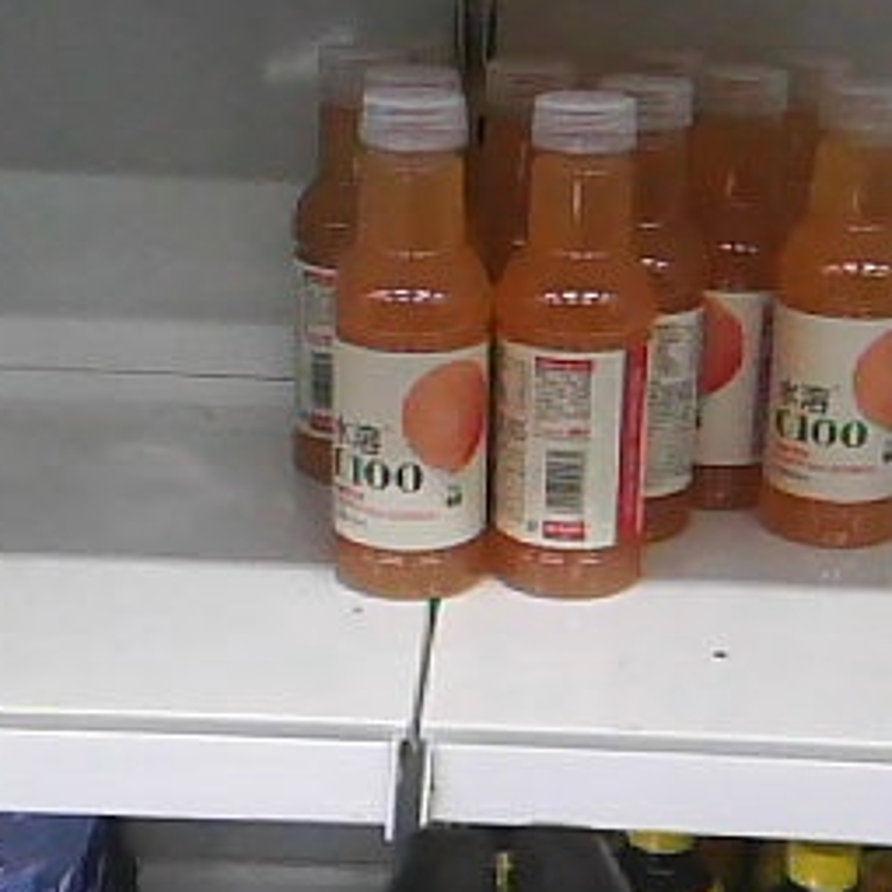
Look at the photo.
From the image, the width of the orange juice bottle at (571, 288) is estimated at 5.7 cm.
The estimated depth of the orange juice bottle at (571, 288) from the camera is 65.9 cm.
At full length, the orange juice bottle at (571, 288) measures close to 19.6 cm.
